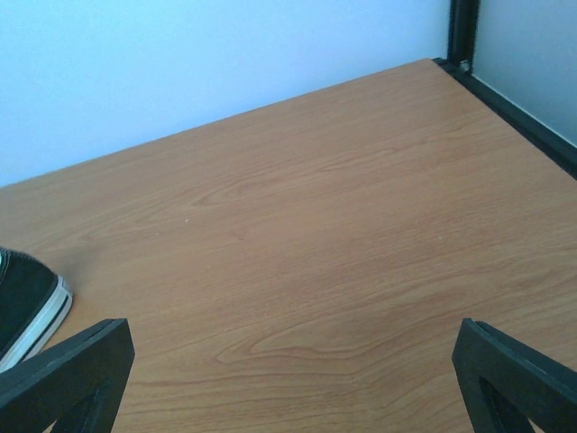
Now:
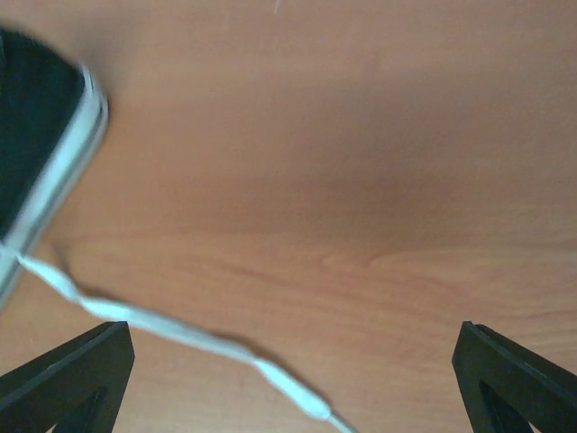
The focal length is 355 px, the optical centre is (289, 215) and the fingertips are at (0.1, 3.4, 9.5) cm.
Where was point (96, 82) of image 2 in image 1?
[67, 283]
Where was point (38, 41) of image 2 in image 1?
[32, 257]
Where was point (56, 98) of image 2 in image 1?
[35, 292]
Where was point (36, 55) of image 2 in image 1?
[28, 266]
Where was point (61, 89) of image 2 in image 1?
[40, 286]
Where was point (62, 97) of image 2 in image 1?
[40, 291]
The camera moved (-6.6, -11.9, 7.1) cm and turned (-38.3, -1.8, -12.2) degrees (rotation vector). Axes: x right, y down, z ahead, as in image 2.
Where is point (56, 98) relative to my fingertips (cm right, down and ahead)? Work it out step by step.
Same point in image 1: (35, 292)
Lens distortion: small
Without the rotation = (35, 292) rotated by (38.3, 1.8, 12.2) degrees = (33, -21)
Shift in y = -21 - 98 = -119 px
Pixels from centre = -21 - 215 = -236 px
Depth = (focal length * move down - pixels from centre * move ahead) / shift = (355 * (-11.9) - (-236) * 7.1) / (-119) = (-4224.5 - (-1675.6)) / (-119) = -2548.9 / (-119) = 21.4 cm
Right of the camera: about -14.3 cm
Down from the camera: about -7.1 cm
Offset = (right, down, depth) - fingertips = (-14.3, -7.1, 21.4) - (0.1, 3.4, 9.5) = (-14.4, -10.5, 11.9) cm
Between the fingers? no
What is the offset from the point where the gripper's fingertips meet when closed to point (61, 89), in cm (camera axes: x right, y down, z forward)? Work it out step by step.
Same point in image 1: (40, 286)
Lens distortion: small
Without the rotation = (40, 286) rotated by (38.3, 1.8, 12.2) degrees = (37, -28)
Shift in y = -28 - 89 = -117 px
Pixels from centre = -28 - 215 = -243 px
Depth = (focal length * move down - pixels from centre * move ahead) / shift = (355 * (-11.9) - (-243) * 7.1) / (-117) = (-4224.5 - (-1725.3)) / (-117) = -2499.2 / (-117) = 21.4 cm
Right of the camera: about -14.0 cm
Down from the camera: about -7.7 cm
Offset = (right, down, depth) - fingertips = (-14.0, -7.7, 21.4) - (0.1, 3.4, 9.5) = (-14.1, -11.1, 11.9) cm
Between the fingers? no
